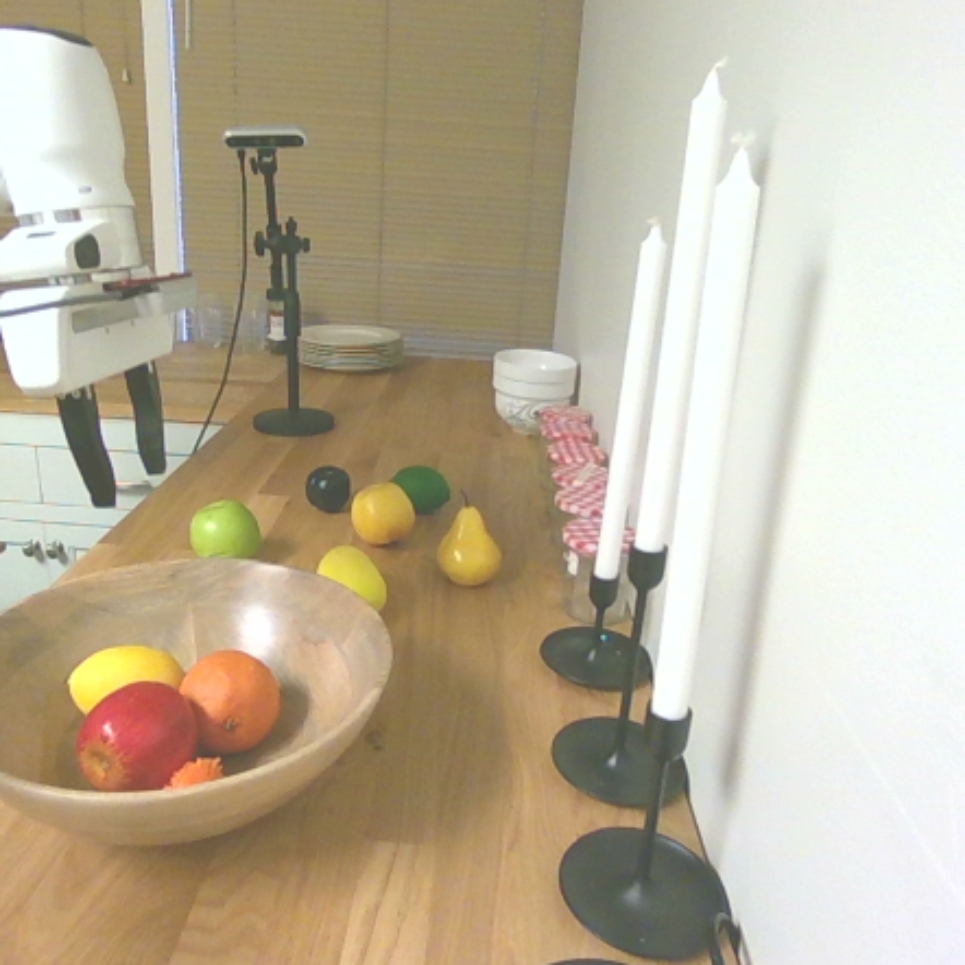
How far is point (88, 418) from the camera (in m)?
0.636
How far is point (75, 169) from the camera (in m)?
0.614
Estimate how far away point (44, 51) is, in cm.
59.3
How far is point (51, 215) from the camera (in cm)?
61.4
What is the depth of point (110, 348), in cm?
65.8
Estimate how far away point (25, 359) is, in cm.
58.6
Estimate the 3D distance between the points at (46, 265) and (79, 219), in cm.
5.7
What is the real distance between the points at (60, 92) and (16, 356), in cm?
18.9
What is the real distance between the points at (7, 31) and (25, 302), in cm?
19.2
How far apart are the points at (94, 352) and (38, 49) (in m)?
0.211
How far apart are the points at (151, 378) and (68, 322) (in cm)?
13.6
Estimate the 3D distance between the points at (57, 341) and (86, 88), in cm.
18.6
